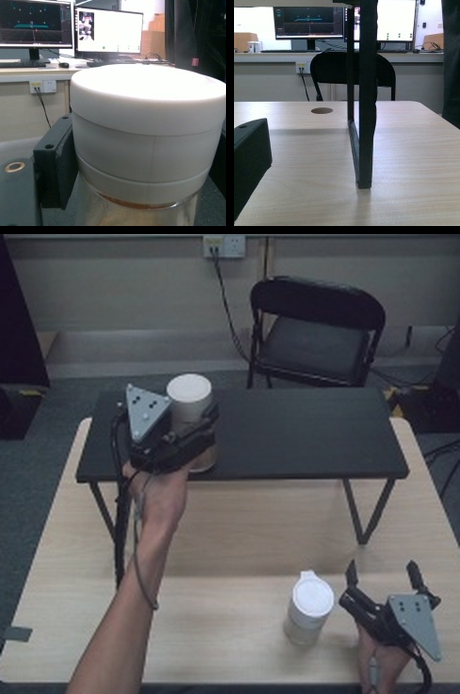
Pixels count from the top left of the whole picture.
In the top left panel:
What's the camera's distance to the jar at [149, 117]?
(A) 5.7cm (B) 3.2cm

A

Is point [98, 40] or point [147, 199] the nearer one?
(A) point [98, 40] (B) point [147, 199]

B

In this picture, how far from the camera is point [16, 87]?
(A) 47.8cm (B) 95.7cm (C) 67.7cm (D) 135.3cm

D

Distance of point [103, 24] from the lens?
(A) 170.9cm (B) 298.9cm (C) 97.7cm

A

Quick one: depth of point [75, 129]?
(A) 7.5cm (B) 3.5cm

A

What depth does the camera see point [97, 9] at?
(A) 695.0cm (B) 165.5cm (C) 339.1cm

B

